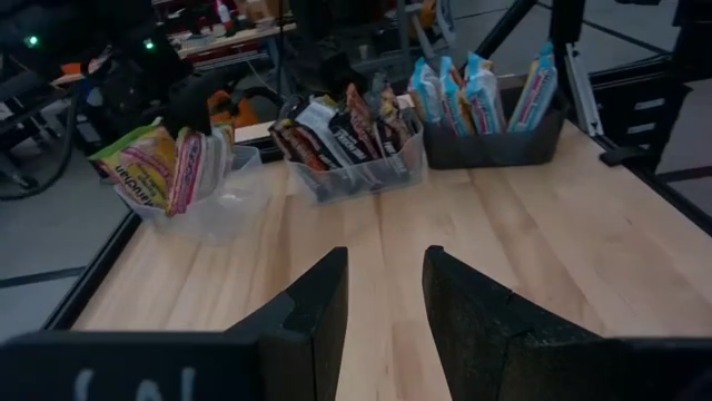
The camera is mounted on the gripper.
Measure the straight-line distance from the point at (269, 55) to the point at (474, 314).
[A] 3057 millimetres
[B] 1549 millimetres
-> [A]
how far is the point at (45, 217) from the point at (120, 263) in real life
[A] 2628 millimetres
[B] 4587 millimetres
-> [A]
what depth is the point at (269, 55) at
[A] 2799 millimetres
[B] 6108 millimetres
[C] 13326 millimetres
[D] 1283 millimetres
-> [A]
Could you estimate how far the point at (679, 301) is from the camera?
[A] 179 millimetres
[B] 989 millimetres
[C] 560 millimetres
[D] 317 millimetres
-> [D]
